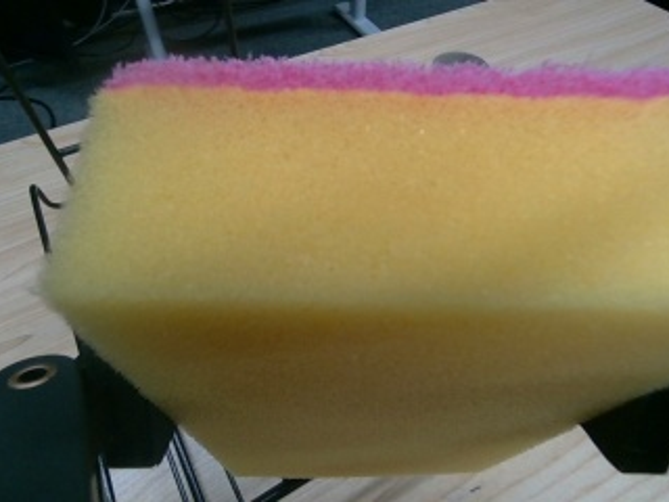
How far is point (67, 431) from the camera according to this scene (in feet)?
0.194

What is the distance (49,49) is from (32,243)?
1.643 metres

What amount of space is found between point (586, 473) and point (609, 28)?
1.426 ft

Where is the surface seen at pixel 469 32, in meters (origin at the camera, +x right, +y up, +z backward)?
(0.131, 0.213, -0.443)

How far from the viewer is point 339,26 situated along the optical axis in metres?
1.789

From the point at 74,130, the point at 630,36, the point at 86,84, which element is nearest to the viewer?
the point at 74,130

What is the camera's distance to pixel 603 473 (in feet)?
0.679

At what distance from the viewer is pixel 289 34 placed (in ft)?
5.690

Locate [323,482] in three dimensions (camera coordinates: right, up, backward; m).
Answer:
(-0.005, -0.103, -0.201)

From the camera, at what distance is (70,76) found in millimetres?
1558

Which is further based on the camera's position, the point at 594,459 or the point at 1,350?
the point at 1,350

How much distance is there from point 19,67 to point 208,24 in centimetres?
69.9

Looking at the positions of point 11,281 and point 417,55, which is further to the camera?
point 417,55

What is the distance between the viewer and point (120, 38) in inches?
67.39

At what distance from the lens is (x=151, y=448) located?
0.264 ft

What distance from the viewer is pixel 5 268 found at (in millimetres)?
264
